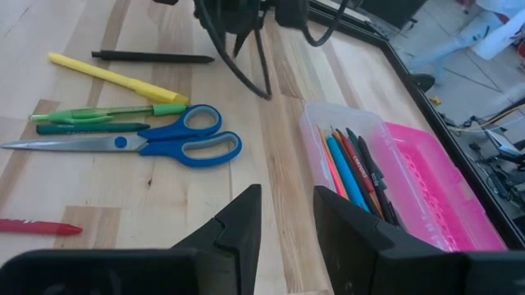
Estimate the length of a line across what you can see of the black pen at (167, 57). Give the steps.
True span: about 14.2 cm
Endpoints: (92, 54), (213, 60)
Span in pixels = sqrt((213 - 92)^2 + (60 - 54)^2) = 121 px
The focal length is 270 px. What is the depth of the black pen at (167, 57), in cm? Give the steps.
Depth = focal length * true span / span in pixels = 270 * 14.2 / 121 = 31.7 cm
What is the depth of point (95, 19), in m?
0.325
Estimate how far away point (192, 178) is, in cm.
25.4
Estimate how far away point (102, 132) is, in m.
0.242
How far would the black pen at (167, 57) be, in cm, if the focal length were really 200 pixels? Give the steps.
Depth = focal length * true span / span in pixels = 200 * 14.2 / 121 = 23.5 cm
